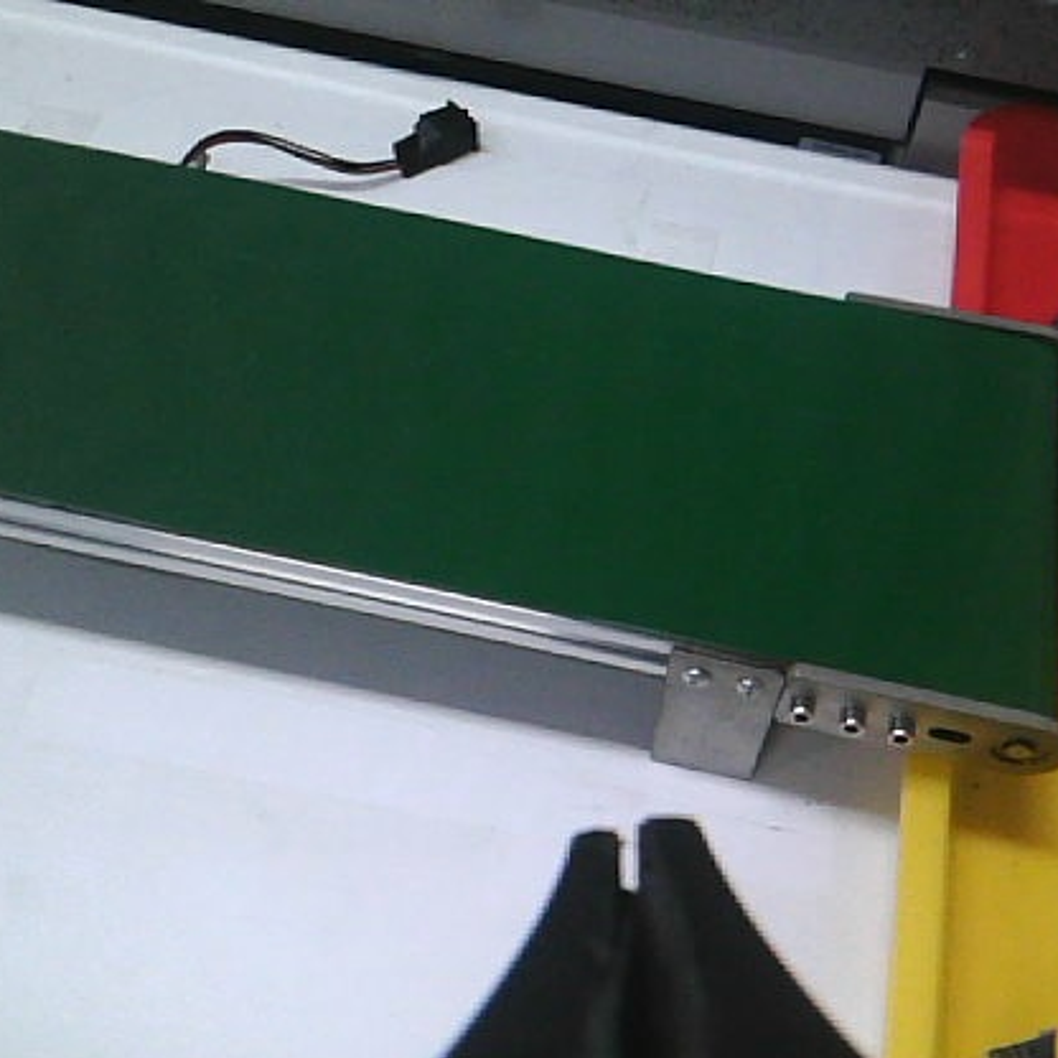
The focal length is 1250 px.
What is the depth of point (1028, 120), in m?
0.549
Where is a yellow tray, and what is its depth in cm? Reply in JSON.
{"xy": [1021, 914], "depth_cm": 38.6}
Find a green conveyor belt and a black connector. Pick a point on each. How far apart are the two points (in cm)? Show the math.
Green conveyor belt: at (675, 456), depth ≈ 38.9 cm
Black connector: at (443, 138), depth ≈ 55.5 cm
Difference across the image ≈ 18.3 cm
Depth difference = 55.5 − 38.9 = 16.6 cm
Distance = √(difference across the image² + depth difference²) = √(18.3² + 16.6²) = 24.7 cm
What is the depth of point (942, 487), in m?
0.390
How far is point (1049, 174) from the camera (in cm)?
56.6
